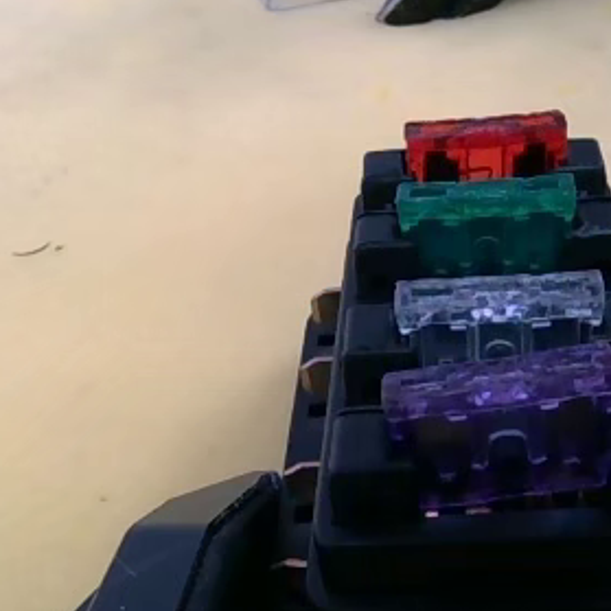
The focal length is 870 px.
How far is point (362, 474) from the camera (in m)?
0.074
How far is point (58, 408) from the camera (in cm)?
13.1
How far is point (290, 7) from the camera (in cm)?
25.7
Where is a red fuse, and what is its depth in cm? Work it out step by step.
Location: (513, 145)
Edges: (405, 154), (565, 141)
Size in the image = √((565 - 405)² + (154 - 141)²) = 161 px
Actual size ≈ 2.3 cm
Depth = focal length · actual size / size in the image = 870 · 2.3 / 161 = 12.4 cm
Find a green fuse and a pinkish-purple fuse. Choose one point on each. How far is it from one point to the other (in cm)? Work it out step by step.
Green fuse: at (485, 224), depth ≈ 10.5 cm
Pinkish-purple fuse: at (517, 425), depth ≈ 7.5 cm
Difference in the image plane ≈ 2.4 cm
Depth difference = 10.5 - 7.5 = 3.0 cm
Distance = √(difference in the image plane² + depth difference²) = √(2.4² + 3.0²) = 3.8 cm
